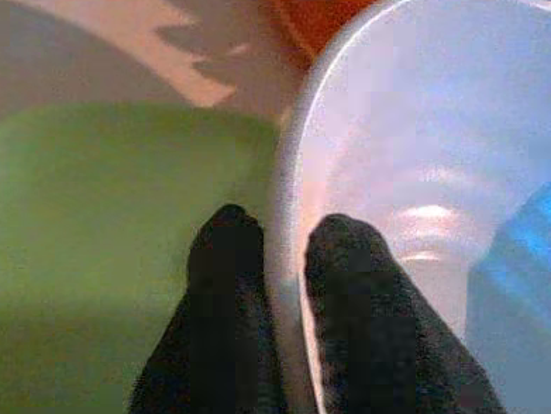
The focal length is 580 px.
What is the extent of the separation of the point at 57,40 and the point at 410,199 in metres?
0.137

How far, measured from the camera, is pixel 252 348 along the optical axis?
6.3 centimetres

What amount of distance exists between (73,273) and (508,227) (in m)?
0.116

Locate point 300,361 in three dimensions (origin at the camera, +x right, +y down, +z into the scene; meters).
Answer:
(0.003, 0.019, 0.070)

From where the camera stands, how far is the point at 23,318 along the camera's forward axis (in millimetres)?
136

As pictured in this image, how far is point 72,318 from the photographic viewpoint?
0.467 feet

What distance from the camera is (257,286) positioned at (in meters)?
0.074

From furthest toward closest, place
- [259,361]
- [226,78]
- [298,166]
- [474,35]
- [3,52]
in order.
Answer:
[226,78]
[3,52]
[474,35]
[298,166]
[259,361]

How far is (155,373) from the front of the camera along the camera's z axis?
65 millimetres

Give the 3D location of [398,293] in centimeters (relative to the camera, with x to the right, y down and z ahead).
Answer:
(1.5, 1.1, 7.0)

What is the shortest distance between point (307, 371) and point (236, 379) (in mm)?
12

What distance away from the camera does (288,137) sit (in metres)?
0.086

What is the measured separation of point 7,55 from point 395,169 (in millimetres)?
133

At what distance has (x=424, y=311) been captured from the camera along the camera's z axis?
0.070m

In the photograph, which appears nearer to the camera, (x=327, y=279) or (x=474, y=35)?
(x=327, y=279)

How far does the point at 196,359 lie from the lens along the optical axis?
63mm

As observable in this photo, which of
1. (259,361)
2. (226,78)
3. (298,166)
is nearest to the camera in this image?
(259,361)

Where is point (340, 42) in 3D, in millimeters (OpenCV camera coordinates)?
(11, -27, 96)

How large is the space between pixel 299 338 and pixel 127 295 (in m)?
0.094

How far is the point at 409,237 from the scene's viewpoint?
148mm

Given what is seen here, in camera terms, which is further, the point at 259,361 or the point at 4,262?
the point at 4,262

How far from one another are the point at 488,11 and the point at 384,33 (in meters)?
0.032
